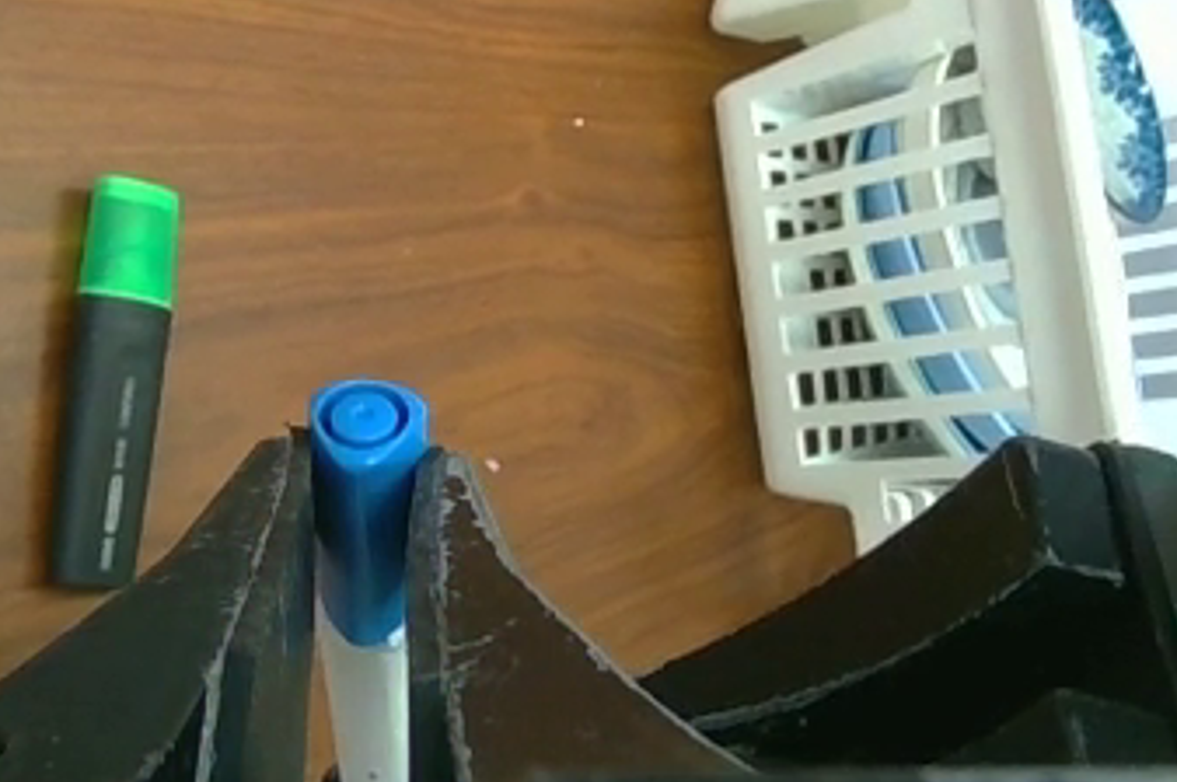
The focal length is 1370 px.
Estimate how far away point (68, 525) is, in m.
0.337
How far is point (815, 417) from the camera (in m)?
0.531
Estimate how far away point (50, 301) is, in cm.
35.5
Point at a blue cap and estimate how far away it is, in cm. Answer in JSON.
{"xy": [368, 473], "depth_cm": 13.4}
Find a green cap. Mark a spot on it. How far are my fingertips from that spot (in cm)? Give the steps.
Where the fingertips would meet: at (362, 478), depth ≈ 14.8 cm
Green cap: at (130, 242), depth ≈ 35.5 cm
Forward = object depth − fingertip depth = 35.5 − 14.8 = 20.7 cm
Right of the fingertips ≈ -7.2 cm
Down from the fingertips ≈ -2.7 cm
Total distance = √(forward² + right² + down²) = √(20.7² + (-7.2)² + (-2.7)²) = 22.1 cm
